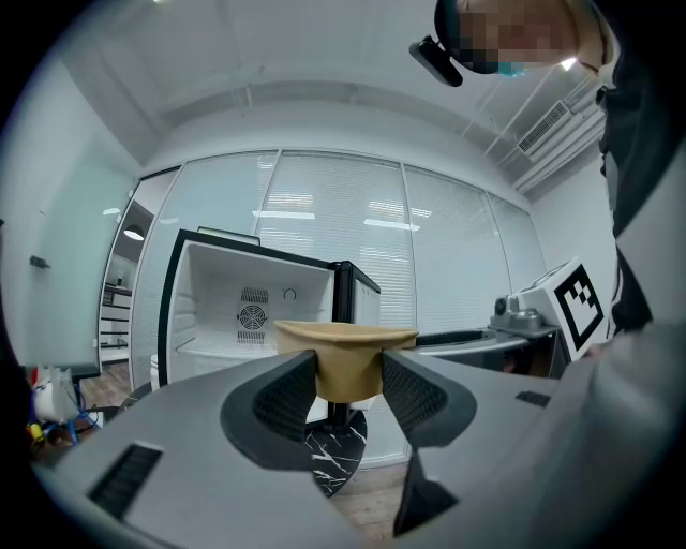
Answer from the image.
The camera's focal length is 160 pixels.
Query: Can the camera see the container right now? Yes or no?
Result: yes
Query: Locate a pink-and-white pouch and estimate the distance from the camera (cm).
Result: no pink-and-white pouch in this image
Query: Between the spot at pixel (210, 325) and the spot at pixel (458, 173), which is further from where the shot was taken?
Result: the spot at pixel (458, 173)
